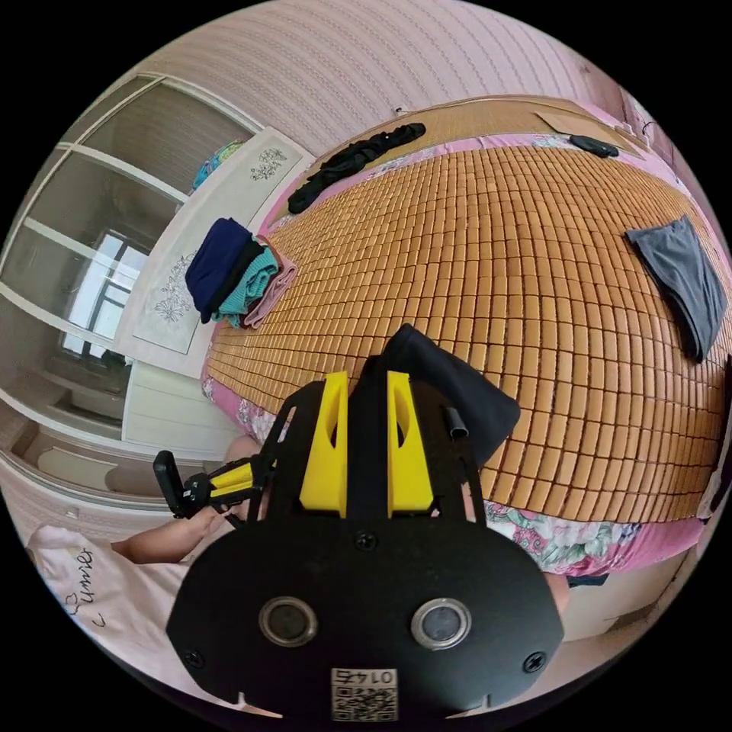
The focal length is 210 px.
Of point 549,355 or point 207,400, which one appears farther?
point 207,400

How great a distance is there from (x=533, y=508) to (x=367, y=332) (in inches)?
16.62

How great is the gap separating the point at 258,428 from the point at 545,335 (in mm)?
715

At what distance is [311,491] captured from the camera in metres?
0.06

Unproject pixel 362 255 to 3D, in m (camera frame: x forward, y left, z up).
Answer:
(0.530, 0.002, 0.315)

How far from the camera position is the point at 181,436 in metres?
1.22

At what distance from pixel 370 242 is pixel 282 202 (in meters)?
1.31

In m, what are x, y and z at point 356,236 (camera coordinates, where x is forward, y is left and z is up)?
(0.575, 0.021, 0.411)

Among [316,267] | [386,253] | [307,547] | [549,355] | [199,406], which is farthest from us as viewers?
[199,406]

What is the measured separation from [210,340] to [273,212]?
1056mm

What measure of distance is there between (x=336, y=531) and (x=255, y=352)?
2.552ft

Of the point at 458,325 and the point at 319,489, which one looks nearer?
the point at 319,489

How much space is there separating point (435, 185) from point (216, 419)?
1918 millimetres

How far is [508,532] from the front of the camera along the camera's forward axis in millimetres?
198

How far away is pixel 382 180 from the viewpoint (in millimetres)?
615

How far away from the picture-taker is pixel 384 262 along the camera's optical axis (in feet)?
1.56

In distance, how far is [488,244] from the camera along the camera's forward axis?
0.33 meters

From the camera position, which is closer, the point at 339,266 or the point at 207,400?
the point at 339,266

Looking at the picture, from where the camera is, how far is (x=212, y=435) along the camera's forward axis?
1429 millimetres

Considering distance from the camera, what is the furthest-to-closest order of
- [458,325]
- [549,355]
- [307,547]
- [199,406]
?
1. [199,406]
2. [458,325]
3. [549,355]
4. [307,547]

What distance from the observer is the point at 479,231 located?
35.0 centimetres

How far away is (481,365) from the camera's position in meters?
0.29

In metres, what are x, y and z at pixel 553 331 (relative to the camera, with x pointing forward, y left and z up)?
(0.236, -0.280, 0.060)
